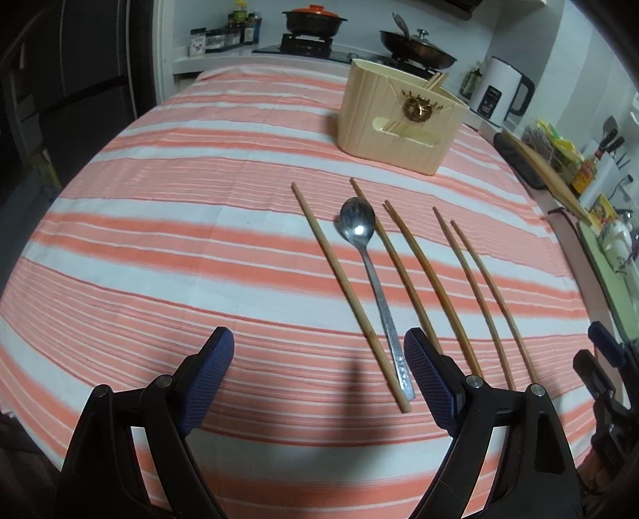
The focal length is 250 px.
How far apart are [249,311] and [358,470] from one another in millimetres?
136

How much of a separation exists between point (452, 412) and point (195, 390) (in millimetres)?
88

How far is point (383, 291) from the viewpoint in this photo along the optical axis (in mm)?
200

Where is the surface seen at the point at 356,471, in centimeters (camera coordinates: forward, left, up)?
(11.5, -2.5, -13.3)

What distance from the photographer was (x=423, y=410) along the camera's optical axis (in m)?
0.145

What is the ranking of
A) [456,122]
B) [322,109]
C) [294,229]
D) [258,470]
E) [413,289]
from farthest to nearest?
[322,109] > [456,122] > [294,229] > [413,289] > [258,470]

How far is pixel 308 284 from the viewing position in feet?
0.633

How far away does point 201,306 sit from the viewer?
165 millimetres

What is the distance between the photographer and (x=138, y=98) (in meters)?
0.538

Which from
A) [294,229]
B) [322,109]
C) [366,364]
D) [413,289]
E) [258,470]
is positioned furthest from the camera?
[322,109]

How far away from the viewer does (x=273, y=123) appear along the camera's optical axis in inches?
13.34

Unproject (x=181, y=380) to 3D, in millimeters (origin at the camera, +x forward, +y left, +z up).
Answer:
(70, 47, -41)

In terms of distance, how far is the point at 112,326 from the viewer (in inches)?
5.46

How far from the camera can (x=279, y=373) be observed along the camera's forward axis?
0.489 feet

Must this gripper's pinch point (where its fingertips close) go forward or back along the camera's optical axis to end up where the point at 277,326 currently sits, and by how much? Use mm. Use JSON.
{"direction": "forward", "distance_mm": 38}

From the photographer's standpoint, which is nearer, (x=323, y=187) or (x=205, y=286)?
(x=205, y=286)

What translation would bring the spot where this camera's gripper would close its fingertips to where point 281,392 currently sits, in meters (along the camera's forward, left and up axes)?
(0.011, 0.023, -0.047)

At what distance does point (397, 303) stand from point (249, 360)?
123 millimetres

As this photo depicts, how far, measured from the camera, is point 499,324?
198 mm

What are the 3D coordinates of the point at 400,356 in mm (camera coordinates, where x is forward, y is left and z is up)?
(167, -62, -69)

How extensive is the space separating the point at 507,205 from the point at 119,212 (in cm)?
58.4

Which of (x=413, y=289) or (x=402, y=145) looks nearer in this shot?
(x=413, y=289)

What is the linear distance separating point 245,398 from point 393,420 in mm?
100

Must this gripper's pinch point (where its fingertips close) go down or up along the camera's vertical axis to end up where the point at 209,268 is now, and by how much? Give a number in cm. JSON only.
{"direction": "up", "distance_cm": 3.1}

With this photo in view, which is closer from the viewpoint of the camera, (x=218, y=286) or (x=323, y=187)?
(x=218, y=286)

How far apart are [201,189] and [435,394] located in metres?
0.265

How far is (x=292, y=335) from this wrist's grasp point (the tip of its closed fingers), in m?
0.042
